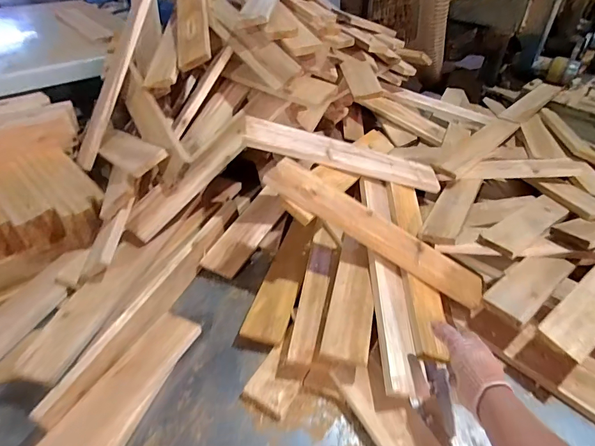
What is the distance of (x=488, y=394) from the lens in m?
0.447

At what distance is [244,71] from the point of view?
1010 millimetres

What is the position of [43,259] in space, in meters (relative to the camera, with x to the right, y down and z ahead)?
(-0.549, 0.079, 0.860)

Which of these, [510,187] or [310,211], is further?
[510,187]

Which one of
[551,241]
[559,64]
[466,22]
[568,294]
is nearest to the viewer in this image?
[568,294]

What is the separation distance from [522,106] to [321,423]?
1460mm

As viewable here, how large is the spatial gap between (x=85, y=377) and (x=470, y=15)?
6.923 ft

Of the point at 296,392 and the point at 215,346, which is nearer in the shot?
the point at 296,392

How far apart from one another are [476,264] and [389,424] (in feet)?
1.304

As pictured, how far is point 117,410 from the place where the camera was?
621 mm

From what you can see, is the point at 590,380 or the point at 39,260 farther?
the point at 39,260

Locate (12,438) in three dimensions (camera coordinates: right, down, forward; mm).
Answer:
(-443, 337, 622)

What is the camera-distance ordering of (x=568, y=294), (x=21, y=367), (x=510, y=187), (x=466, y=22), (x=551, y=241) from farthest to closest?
(x=466, y=22)
(x=510, y=187)
(x=551, y=241)
(x=568, y=294)
(x=21, y=367)

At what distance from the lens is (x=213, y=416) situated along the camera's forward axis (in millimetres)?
630

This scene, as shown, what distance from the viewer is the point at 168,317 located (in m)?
0.735

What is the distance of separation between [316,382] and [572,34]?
2.366m

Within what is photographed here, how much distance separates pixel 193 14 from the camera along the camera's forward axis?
1028 mm

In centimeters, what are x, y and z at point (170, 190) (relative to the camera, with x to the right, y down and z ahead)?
(-27.8, -7.3, 85.1)

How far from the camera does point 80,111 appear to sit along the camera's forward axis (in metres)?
1.349

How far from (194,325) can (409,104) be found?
1.070 m

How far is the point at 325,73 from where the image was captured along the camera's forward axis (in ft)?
3.517

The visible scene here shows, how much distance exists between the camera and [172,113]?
1019mm

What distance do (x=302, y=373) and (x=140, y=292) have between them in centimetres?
35.5
